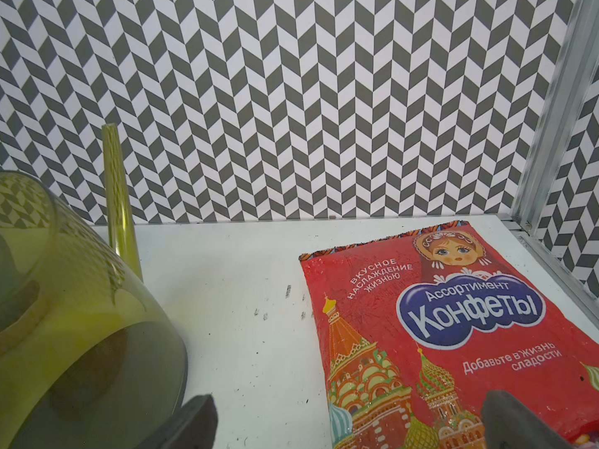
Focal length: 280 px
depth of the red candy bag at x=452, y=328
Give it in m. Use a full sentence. In camera coordinates, the red candy bag at x=452, y=328 has a depth of 0.195 m.
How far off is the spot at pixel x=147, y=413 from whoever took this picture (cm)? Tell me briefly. The spot at pixel x=147, y=413 sits 19.9 cm from the camera.
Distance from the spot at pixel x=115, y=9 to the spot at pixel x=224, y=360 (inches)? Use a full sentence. A straight line from the spot at pixel x=224, y=360 to the spot at pixel x=115, y=9 would be 16.5 in long.
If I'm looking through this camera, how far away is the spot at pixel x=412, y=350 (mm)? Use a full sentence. The camera is separated from the spot at pixel x=412, y=350 by 189 mm.
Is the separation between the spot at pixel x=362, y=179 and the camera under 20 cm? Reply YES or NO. NO.
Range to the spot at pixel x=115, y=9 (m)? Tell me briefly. The spot at pixel x=115, y=9 sits 0.394 m from the camera.
